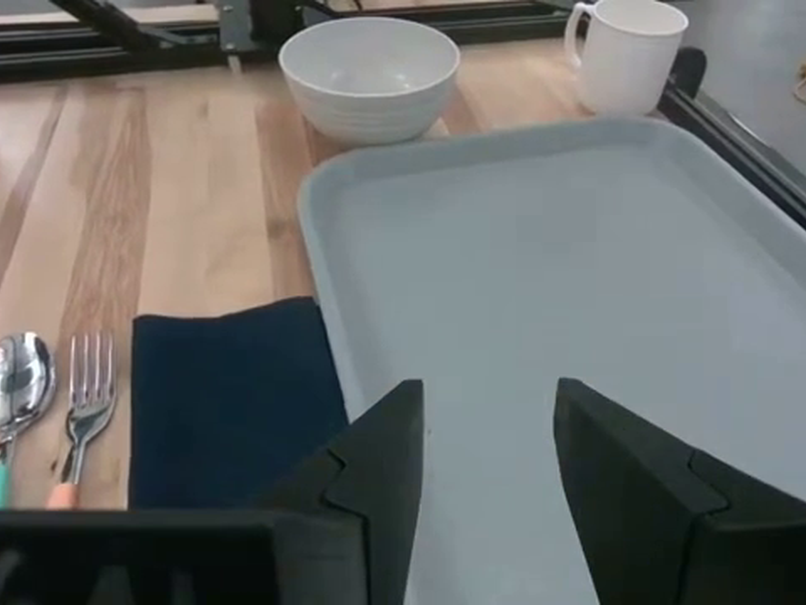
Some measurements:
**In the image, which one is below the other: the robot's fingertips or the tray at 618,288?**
The robot's fingertips

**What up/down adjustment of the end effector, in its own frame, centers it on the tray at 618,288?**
0.070 m down

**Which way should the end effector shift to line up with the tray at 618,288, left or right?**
Right

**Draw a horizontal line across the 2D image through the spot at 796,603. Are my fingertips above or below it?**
Above

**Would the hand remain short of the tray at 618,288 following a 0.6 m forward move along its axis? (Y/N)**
N

